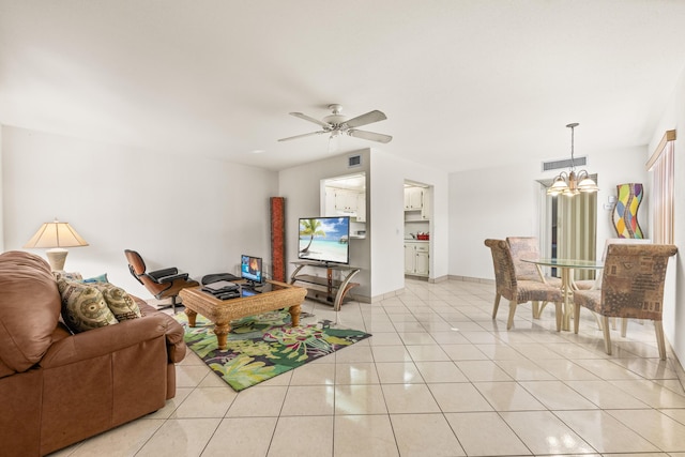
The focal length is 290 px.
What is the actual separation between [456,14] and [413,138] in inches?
92.2

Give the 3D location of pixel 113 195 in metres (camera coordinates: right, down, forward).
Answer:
(-3.32, -0.48, 4.24)

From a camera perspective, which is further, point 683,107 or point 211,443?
point 683,107

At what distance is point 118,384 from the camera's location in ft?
5.59

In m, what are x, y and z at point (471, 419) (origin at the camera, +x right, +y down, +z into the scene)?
(0.80, 1.18, 1.80)

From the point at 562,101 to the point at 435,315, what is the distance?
280 centimetres

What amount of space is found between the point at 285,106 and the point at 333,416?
2.70 metres

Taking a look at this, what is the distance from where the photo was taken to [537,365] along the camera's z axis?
8.17 feet

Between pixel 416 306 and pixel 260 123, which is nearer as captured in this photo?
pixel 260 123

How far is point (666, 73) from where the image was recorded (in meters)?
2.35

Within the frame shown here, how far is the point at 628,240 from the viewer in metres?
3.73

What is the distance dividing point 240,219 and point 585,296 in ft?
17.3

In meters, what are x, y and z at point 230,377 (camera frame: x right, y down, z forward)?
(-0.88, 1.17, 2.29)

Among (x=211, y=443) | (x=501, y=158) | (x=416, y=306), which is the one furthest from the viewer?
(x=501, y=158)

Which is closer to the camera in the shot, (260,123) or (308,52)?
(308,52)

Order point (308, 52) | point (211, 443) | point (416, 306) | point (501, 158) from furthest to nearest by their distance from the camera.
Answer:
point (501, 158), point (416, 306), point (308, 52), point (211, 443)

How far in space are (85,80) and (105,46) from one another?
2.30 feet

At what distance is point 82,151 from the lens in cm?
400

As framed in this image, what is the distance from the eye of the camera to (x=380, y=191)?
15.4ft

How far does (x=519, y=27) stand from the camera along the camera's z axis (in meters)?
1.81

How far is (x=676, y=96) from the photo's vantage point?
2.54 m

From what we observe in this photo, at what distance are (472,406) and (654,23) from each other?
2.65 metres

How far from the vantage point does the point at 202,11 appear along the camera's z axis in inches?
65.7
